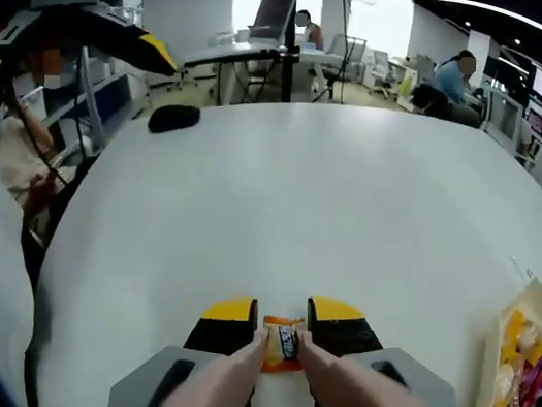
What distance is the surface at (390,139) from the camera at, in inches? 13.1 in
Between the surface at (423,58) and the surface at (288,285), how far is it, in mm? 2739 mm
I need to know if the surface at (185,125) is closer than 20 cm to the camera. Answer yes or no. No
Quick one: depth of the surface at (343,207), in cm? 21.1 cm
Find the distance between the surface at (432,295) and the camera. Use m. 0.135 m
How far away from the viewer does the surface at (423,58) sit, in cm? 156.5 cm
